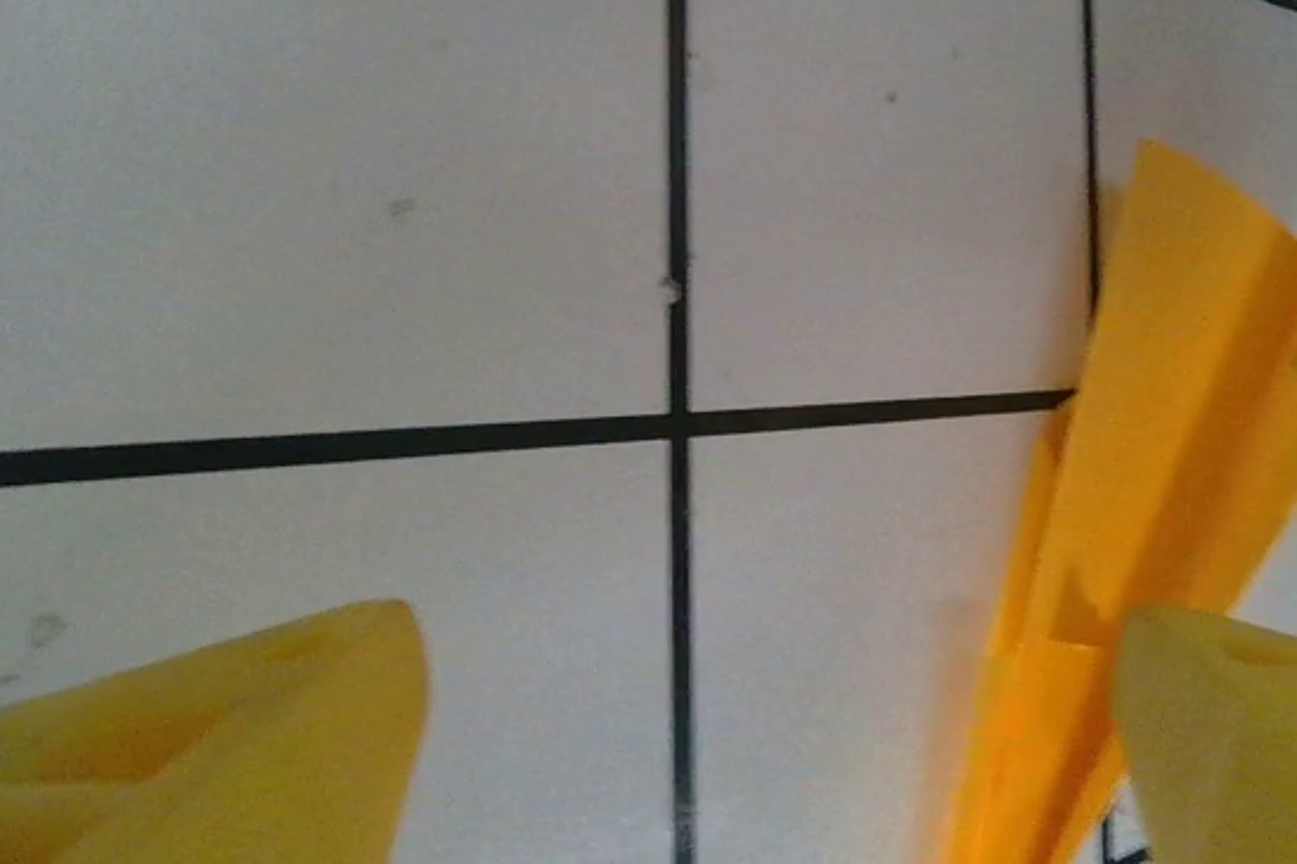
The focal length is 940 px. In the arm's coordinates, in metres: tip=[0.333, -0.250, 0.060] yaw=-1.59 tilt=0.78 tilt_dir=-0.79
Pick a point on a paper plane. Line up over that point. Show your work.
Paper plane: pixel (1172, 491)
Where the gripper would land: (569, 564)
Error right in the picture: about 0.139 m
Error up in the picture: about 0.002 m
Picture right, in the arm's axes = (cos(yaw), sin(yaw)) = (cos(-1.59), sin(-1.59)) = (-0.019, -1.000)
Picture up, in the arm's axes = (-sin(yaw), cos(yaw)) = (1.000, -0.019)
Move = error right * picture right + error up * picture up = 0.139 * (-0.019, -1.000) + 0.002 * (1.000, -0.019) = (-0.001, -0.139) m
Goal = tip + move = (0.333, -0.250) + (-0.001, -0.139) = (0.332, -0.389) m
Length of the move = sqrt((-0.001)^2 + (-0.139)^2) = 0.139 m
Lined up already (within 0.02 m)? 0.139 >= 0.02, so no
